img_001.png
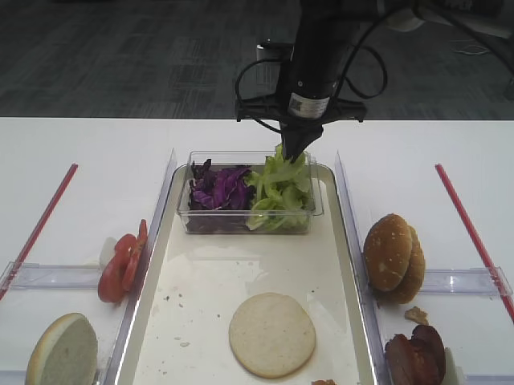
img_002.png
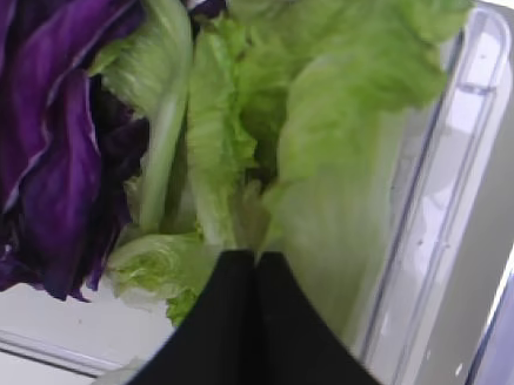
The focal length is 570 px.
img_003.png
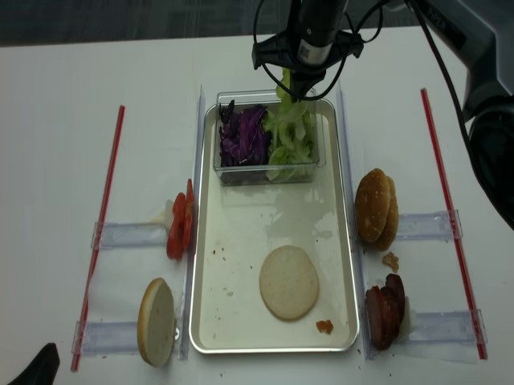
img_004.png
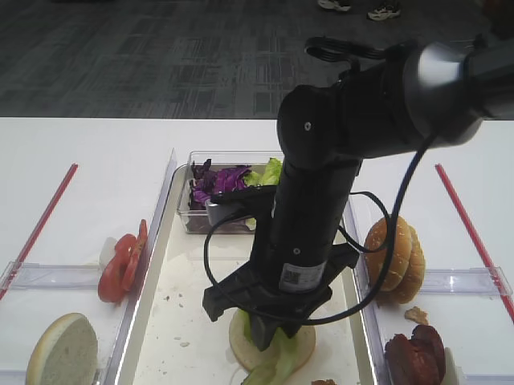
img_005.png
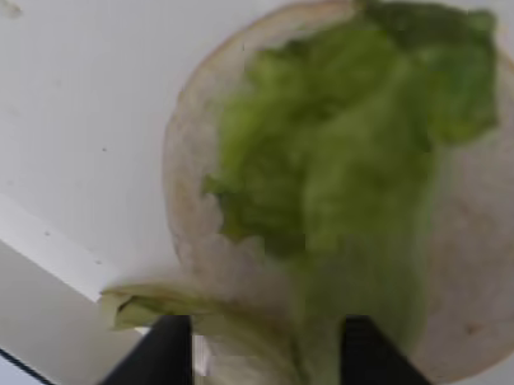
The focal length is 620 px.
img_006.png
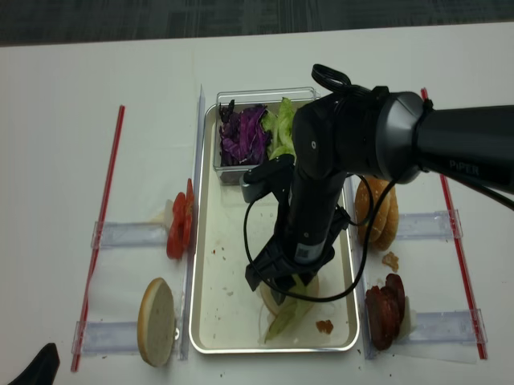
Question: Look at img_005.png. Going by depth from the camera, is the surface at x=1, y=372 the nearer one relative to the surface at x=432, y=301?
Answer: no

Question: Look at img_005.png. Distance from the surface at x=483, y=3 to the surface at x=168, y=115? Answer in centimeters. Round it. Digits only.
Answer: 7

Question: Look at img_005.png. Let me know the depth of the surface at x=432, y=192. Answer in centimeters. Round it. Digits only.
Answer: 13

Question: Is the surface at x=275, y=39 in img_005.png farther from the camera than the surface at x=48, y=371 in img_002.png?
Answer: no

